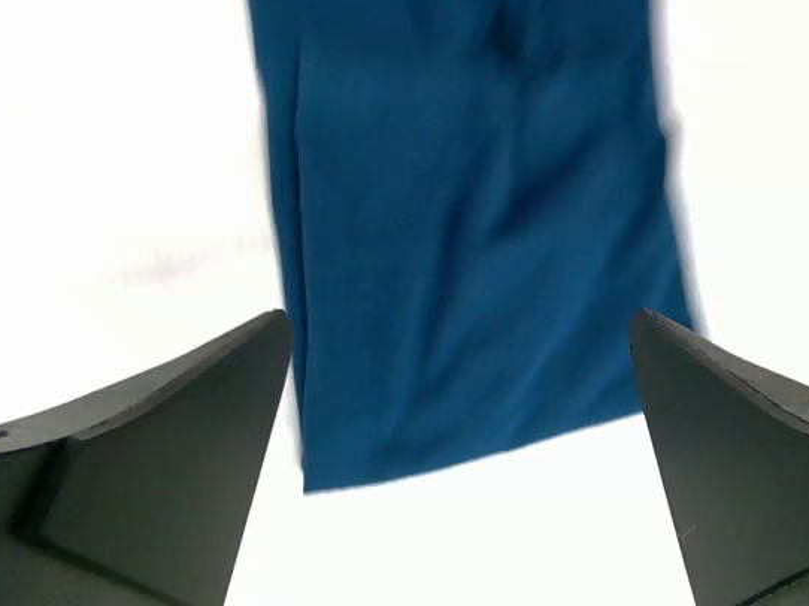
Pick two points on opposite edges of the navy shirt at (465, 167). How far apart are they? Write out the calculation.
Actual size ≈ 19.9 cm
Edges: (272, 191), (665, 144)
Size in pixels = sqrt((665 - 272)^2 + (191 - 144)^2) = 396 px
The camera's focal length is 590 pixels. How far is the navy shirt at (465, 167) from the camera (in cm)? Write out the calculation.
Distance = focal length * actual size / size in pixels = 590 * 19.9 / 396 = 29.6 cm
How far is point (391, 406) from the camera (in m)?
0.277
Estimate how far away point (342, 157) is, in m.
0.264
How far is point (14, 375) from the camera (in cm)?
24.4
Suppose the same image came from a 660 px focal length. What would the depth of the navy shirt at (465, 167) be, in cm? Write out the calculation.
Distance = focal length * actual size / size in pixels = 660 * 19.9 / 396 = 33.2 cm
